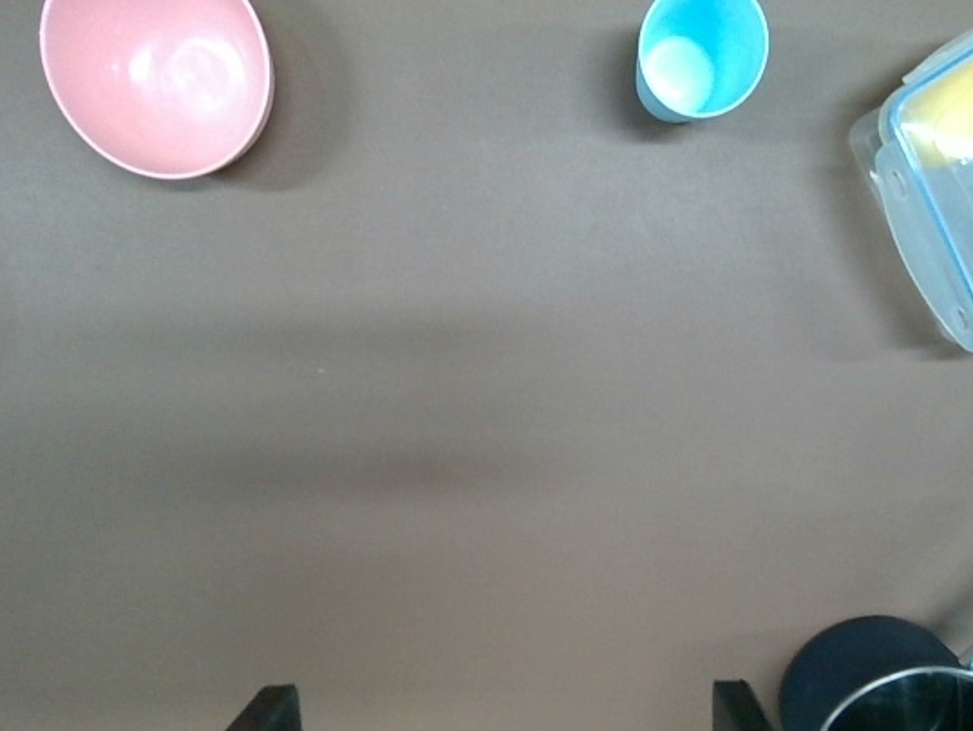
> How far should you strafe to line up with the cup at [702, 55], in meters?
0.112 m to the right
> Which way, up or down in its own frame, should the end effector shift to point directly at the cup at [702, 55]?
up
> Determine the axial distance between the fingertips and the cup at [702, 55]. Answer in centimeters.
33.4 cm
